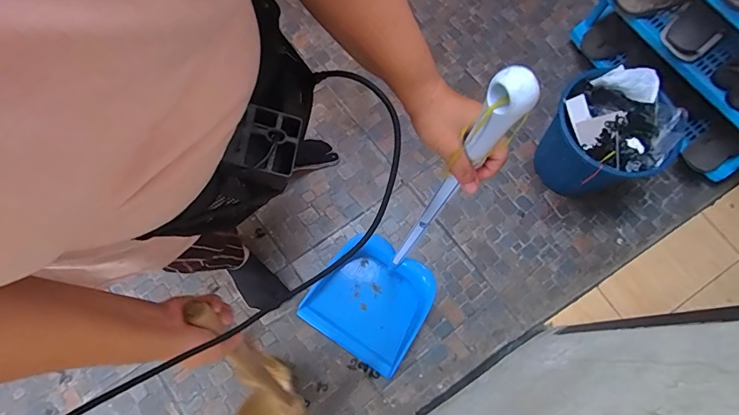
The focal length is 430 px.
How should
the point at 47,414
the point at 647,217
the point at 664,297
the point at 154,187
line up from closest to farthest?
1. the point at 154,187
2. the point at 47,414
3. the point at 664,297
4. the point at 647,217

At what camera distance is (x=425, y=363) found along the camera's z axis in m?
1.059

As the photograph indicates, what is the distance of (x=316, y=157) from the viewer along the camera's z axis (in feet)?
3.941

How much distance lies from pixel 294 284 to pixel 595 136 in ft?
2.693

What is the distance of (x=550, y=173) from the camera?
120.2 centimetres

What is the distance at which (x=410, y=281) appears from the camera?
108.1 centimetres

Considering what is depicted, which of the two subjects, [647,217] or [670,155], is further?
[647,217]

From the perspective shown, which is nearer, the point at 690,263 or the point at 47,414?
the point at 47,414

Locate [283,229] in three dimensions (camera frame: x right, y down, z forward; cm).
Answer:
(-23.2, 5.8, 114.7)

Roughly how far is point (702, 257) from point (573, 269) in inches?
13.51

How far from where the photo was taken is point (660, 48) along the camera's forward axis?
1143 millimetres

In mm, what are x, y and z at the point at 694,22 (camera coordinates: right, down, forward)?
(853, -486, 1117)

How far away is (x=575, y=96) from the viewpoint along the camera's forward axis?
1.019 meters

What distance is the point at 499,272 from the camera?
1.140 metres

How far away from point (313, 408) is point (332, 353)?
0.130 metres

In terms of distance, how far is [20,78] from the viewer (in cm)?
16.2

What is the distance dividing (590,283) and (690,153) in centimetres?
51.1

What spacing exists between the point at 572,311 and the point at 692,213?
487 mm

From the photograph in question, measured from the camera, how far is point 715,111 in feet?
3.629

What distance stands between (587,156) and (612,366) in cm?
55.3

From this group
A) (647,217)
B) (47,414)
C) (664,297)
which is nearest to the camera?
(47,414)

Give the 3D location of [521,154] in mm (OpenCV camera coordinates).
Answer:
(447, -157, 1254)

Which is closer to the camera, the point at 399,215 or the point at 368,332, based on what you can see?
the point at 368,332
